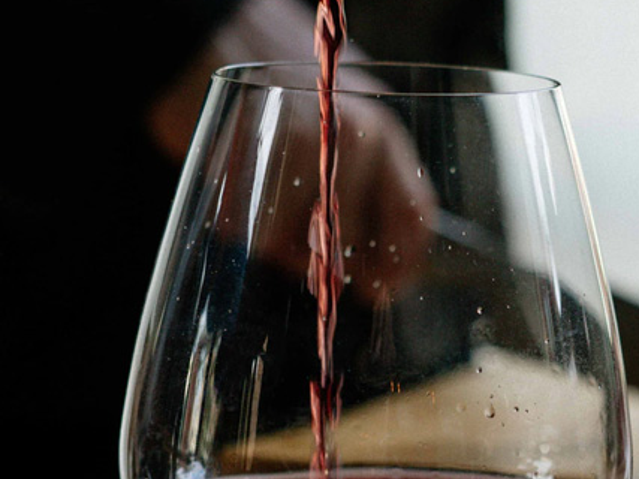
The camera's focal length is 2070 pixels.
Please estimate the real-world length of the glass rim seen at (376, 81), taking its longest visible dimension. Answer in centimeters. Digits only.

7.2

Could you estimate how far the glass rim seen at (376, 81) is from the camera in centimeters? Digits only.

42.6

